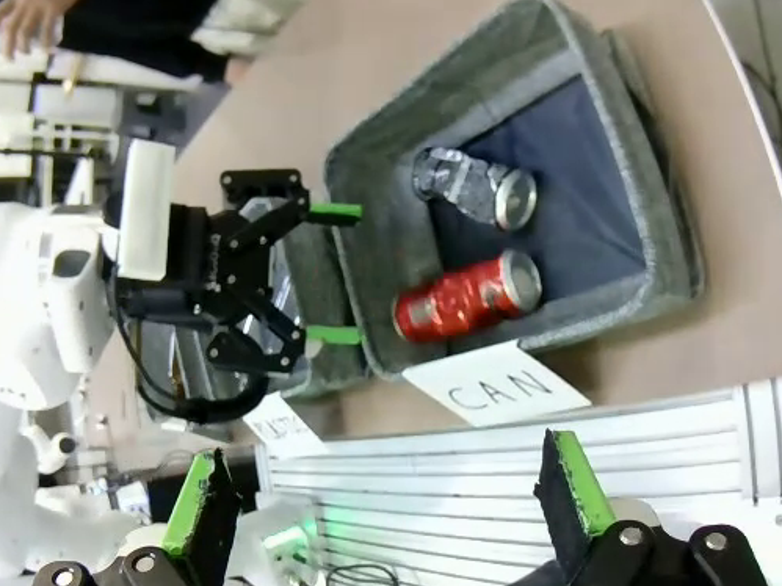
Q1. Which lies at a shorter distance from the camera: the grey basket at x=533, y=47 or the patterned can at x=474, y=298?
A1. The nearer one is the grey basket.

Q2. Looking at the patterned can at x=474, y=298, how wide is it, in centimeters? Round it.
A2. roughly 5 centimeters

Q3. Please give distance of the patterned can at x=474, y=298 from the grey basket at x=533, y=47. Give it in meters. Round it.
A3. roughly 0.20 meters

